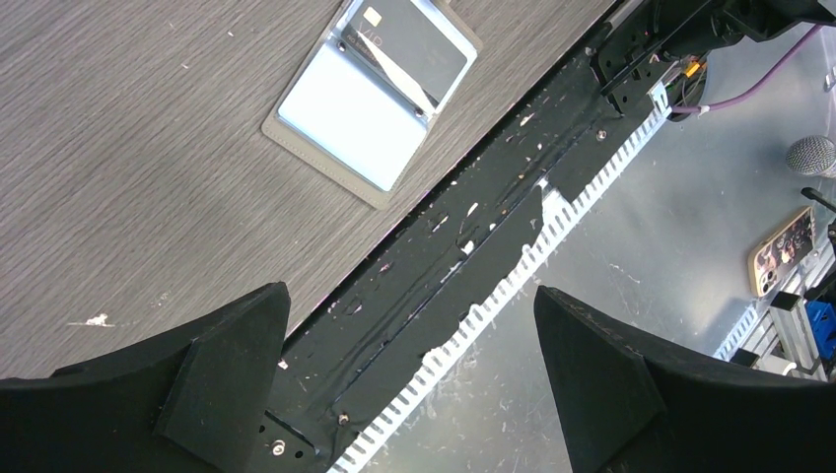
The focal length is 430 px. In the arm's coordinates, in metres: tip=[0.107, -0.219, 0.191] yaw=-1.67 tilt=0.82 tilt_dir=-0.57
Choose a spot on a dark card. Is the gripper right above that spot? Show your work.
Dark card: pixel (390, 22)
Spot straight below the gripper: (303, 227)
Error right in the picture ≈ 0.062 m
Error up in the picture ≈ 0.144 m
Picture right, in the arm's axes = (cos(yaw), sin(yaw)) = (cos(-1.67), sin(-1.67)) = (-0.099, -0.995)
Picture up, in the arm's axes = (-sin(yaw), cos(yaw)) = (0.995, -0.099)
Move = error right × picture right + error up × picture up = 0.062 × (-0.099, -0.995) + 0.144 × (0.995, -0.099) = (0.137, -0.076) m
Target = tip + move = (0.107, -0.219) + (0.137, -0.076) = (0.244, -0.295) m
Length of the move = √(0.137² + (-0.076)²) = 0.157 m
Lined up (within 0.02 m)? 0.157 ≥ 0.02, so no
